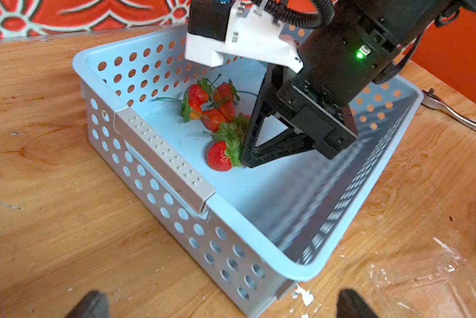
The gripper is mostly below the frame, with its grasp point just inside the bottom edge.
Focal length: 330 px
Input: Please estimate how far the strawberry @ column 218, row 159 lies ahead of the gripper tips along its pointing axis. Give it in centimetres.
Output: 19.0
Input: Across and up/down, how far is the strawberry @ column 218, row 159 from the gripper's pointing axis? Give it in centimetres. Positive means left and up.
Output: (0.3, -7.7)
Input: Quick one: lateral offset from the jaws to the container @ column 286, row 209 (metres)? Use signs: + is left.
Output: -0.058
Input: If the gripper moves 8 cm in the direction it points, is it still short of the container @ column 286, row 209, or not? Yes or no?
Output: Yes.
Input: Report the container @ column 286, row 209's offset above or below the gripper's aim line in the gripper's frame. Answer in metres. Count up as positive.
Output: -0.111
